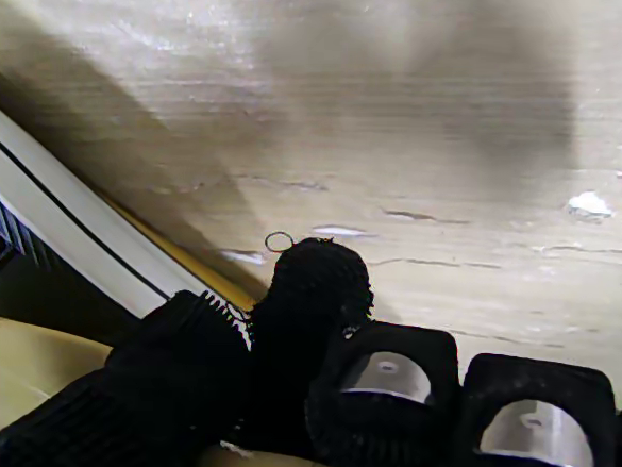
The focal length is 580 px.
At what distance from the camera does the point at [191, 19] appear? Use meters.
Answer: 0.132m, roughly.
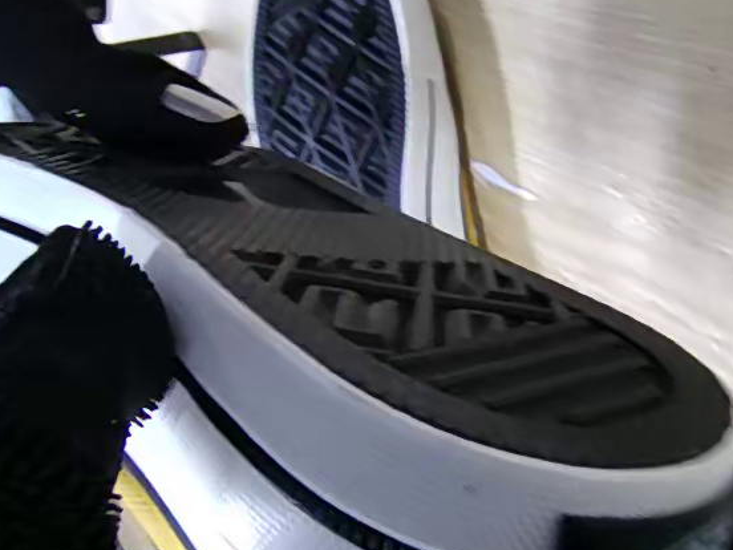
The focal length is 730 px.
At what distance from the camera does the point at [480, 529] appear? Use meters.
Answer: 0.072m, roughly.
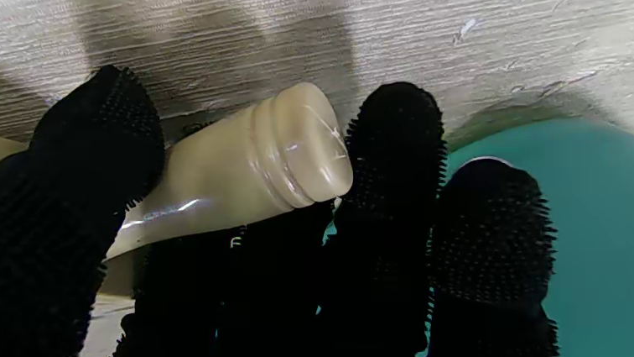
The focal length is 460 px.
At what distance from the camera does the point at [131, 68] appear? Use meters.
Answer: 0.088m, roughly.
